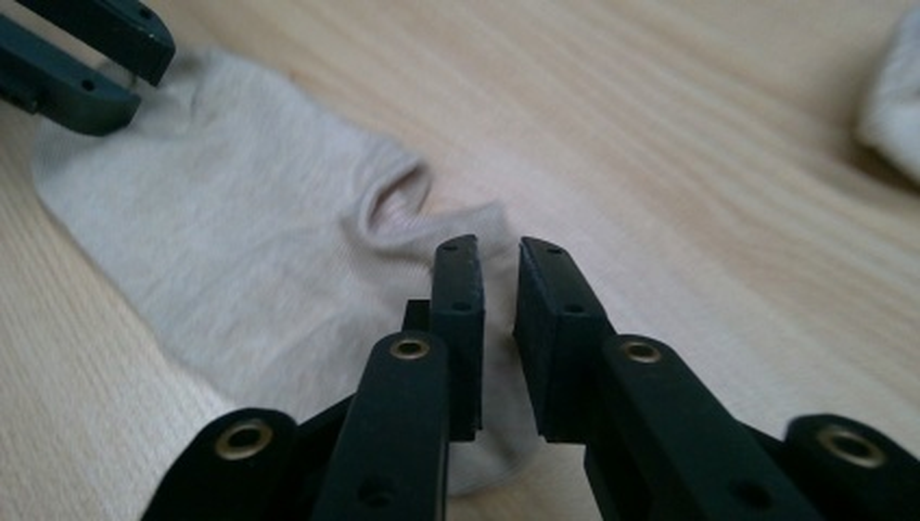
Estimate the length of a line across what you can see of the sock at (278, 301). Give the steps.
Physical size: about 8.4 cm
Edge pixels: (225, 394), (375, 134)
Size in pixels = sqrt((375 - 225)^2 + (394 - 134)^2) = 300 px
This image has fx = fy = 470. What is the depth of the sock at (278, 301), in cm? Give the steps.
Distance = focal length * physical size / size in pixels = 470 * 8.4 / 300 = 13.2 cm
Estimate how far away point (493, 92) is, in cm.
16.1
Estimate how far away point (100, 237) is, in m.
0.132
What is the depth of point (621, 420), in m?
0.061
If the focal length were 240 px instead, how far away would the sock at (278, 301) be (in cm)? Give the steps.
Distance = focal length * physical size / size in pixels = 240 * 8.4 / 300 = 6.7 cm
